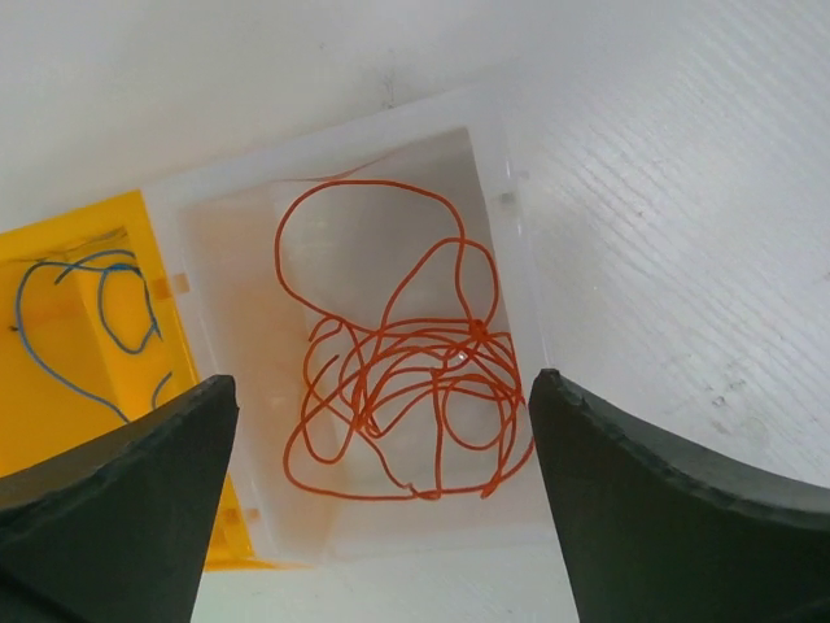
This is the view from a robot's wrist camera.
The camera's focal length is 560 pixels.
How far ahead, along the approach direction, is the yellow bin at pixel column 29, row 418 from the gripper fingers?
4.1 cm in the pointing direction.
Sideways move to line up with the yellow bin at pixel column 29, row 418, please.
Looks like 15.8 cm left.
